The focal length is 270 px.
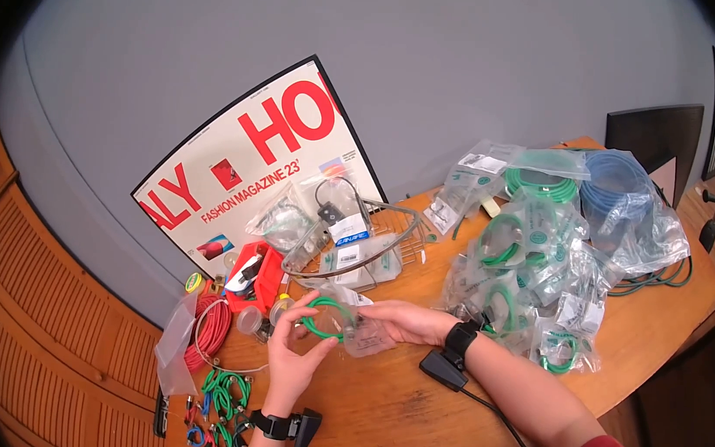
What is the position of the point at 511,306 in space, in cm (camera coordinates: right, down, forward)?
(19.3, 10.0, 28.4)

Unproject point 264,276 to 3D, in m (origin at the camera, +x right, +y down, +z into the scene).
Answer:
(-0.205, 0.114, 0.555)

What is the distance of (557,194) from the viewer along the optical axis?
39.1 cm

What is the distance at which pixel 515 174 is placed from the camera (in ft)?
1.564

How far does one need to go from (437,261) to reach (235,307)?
472mm

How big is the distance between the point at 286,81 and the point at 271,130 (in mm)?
107

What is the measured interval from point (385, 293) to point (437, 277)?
0.101 meters

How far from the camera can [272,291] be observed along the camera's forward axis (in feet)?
1.872

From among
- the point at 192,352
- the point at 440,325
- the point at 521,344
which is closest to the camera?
the point at 521,344

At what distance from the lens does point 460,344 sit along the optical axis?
307mm

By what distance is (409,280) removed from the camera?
0.478 meters

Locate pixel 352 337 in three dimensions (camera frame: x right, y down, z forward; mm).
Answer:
(-7, 143, 317)

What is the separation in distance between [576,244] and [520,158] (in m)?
0.240

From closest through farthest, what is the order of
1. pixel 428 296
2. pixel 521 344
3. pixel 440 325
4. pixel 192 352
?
pixel 521 344, pixel 440 325, pixel 428 296, pixel 192 352

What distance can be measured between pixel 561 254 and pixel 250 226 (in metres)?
0.566

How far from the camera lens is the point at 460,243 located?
1.635 ft

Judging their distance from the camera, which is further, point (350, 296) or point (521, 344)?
point (350, 296)

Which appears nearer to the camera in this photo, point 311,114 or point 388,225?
point 311,114

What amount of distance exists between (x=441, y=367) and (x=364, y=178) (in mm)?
407

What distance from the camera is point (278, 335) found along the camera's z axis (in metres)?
0.305

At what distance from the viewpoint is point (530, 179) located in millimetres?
475

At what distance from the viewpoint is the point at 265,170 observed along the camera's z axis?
55.5 centimetres

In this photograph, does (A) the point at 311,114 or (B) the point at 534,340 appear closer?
(B) the point at 534,340
